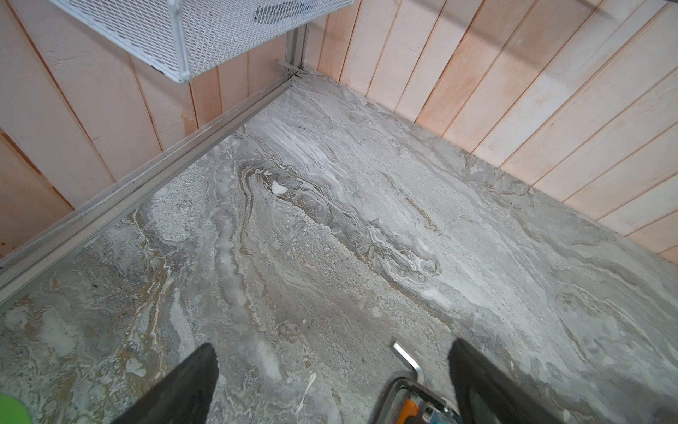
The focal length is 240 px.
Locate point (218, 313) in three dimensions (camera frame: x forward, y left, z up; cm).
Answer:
(21.4, 10.3, -8.0)

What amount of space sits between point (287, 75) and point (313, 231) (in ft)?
1.207

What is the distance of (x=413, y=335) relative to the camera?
0.249 m

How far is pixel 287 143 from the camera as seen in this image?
35.7 cm

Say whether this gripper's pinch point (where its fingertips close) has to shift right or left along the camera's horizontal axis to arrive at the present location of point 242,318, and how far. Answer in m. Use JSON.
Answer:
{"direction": "left", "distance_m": 0.082}

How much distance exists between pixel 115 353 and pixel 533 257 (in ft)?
1.661

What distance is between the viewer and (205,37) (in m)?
0.186

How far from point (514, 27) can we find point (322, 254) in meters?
0.451

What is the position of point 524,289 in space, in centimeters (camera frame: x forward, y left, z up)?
(32.2, -26.0, -9.1)

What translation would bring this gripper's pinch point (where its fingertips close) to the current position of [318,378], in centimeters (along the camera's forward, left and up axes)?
(11.2, 1.1, -7.9)

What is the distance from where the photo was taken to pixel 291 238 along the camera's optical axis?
10.76 inches

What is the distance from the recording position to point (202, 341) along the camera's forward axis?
0.654 feet

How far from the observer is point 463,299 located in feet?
0.947

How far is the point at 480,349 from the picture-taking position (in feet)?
0.851

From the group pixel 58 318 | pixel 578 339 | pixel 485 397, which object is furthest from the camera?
pixel 578 339

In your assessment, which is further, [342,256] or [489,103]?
[489,103]

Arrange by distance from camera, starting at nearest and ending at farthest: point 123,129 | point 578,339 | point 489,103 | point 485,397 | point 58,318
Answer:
point 485,397, point 58,318, point 123,129, point 578,339, point 489,103

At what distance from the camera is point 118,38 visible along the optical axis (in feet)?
0.524

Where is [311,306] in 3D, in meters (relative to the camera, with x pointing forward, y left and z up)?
(0.238, 0.021, -0.083)

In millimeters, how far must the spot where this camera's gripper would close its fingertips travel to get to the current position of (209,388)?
46

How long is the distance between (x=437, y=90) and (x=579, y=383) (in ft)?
1.508

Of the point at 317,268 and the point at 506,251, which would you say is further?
the point at 506,251

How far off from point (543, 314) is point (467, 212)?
0.156 m

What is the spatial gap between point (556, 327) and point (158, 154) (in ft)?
1.895

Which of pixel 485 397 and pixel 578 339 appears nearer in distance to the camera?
pixel 485 397

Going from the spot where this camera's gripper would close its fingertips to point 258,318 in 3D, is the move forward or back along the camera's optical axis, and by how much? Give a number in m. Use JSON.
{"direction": "forward", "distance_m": 0.126}

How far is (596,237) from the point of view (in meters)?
0.439
